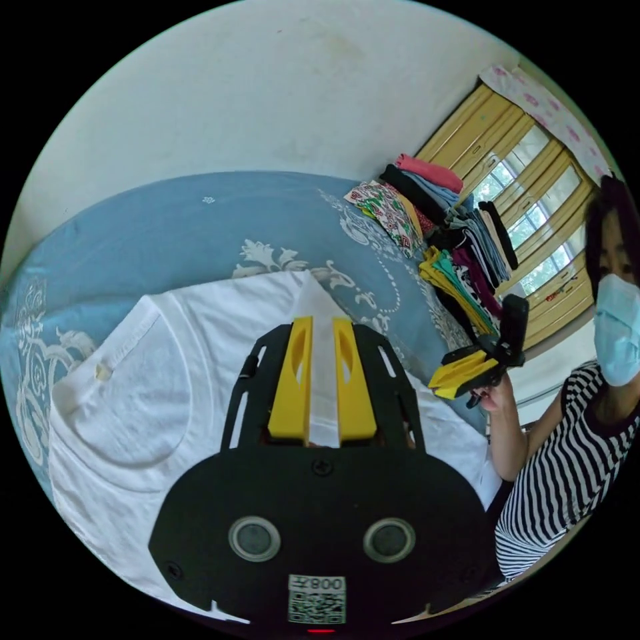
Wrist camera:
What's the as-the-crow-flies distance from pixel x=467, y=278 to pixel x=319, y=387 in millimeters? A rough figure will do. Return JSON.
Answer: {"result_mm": 613}
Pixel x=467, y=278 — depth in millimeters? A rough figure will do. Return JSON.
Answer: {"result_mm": 509}
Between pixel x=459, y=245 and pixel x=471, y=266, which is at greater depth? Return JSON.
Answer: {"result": "pixel x=459, y=245"}
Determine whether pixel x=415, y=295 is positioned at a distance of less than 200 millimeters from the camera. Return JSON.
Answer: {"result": false}
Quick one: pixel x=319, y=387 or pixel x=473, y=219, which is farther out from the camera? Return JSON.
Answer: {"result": "pixel x=473, y=219"}
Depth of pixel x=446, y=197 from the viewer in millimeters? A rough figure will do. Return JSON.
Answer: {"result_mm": 724}
